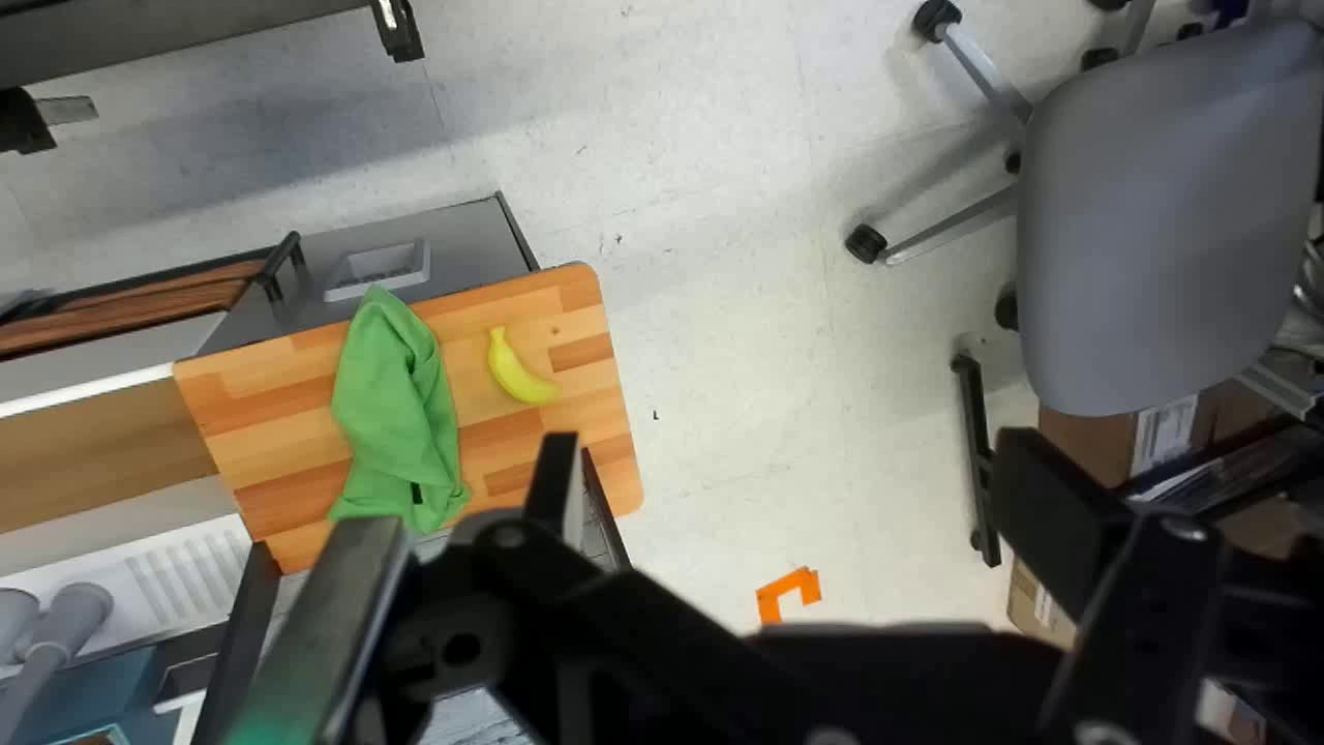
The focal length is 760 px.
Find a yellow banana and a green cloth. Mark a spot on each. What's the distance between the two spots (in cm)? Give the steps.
Yellow banana: at (516, 374), depth: about 72.4 cm
Green cloth: at (398, 424), depth: about 69.5 cm
Difference in the image plane: about 11.2 cm
Depth difference = 72.4 - 69.5 = 2.9 cm
Straight-line distance = sqrt(difference in the image plane^2 + depth difference^2) = sqrt(11.2^2 + 2.9^2) = 11.6 cm
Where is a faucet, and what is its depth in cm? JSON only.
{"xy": [78, 617], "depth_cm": 69.3}
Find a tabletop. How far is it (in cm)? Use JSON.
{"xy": [269, 445], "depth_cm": 71.7}
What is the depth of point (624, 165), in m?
1.245
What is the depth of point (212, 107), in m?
1.076
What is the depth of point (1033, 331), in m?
1.059
